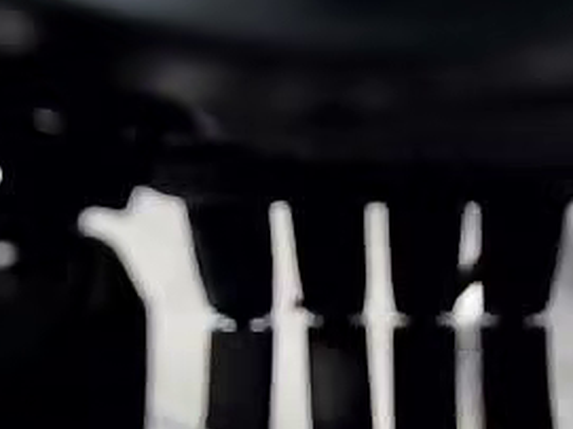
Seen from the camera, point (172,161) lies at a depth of 81 mm.
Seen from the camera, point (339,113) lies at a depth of 63 mm.
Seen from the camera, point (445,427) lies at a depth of 110 mm.
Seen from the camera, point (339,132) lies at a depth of 66 mm.
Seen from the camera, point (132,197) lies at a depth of 77 mm.
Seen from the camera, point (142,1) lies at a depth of 56 mm.
